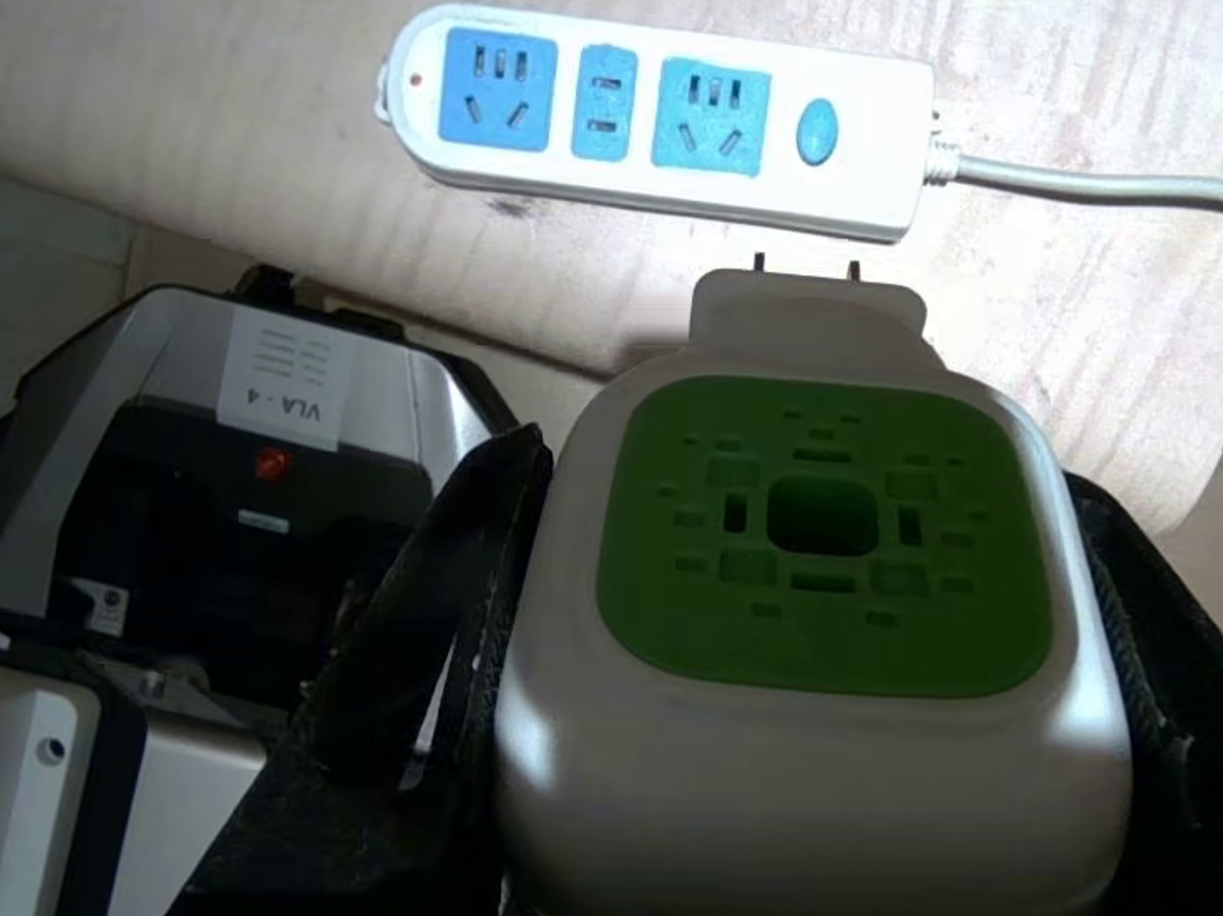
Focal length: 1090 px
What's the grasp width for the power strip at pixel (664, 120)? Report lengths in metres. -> Roughly 0.056 m.
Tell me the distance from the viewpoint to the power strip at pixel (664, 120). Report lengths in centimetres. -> The power strip at pixel (664, 120) sits about 35.0 cm away.
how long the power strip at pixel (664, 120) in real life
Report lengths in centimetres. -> My estimate is 17.8 cm.
